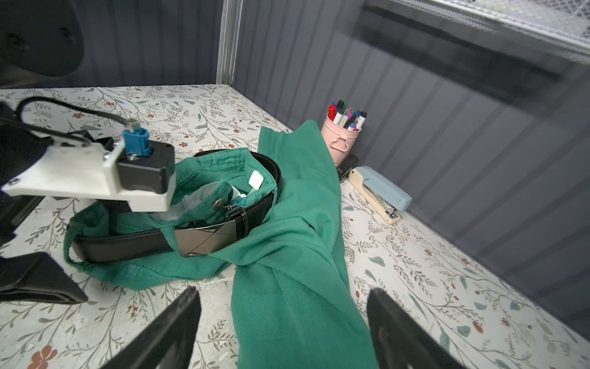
If the hand keeps moving straight where it points, how far until the fingertips are level with the pink pen cup located at (x=339, y=137)?
a: 42 cm
b: 64 cm
c: 153 cm
d: 99 cm
a: 42 cm
how far forward along the gripper's axis is the blue stapler located at (x=384, y=195) relative to the finger tips
a: 56 cm
b: 34 cm
c: 92 cm
b: 34 cm
Tell me how far into the scene the black belt located at (x=201, y=239) sits, measured from the camera.
a: 24 cm
b: 53 cm
c: 114 cm
a: 24 cm
Give the horizontal offset in the image from the fingertips to the pink pen cup located at (x=339, y=137).
a: 12 cm right
b: 12 cm left
a: 12 cm right
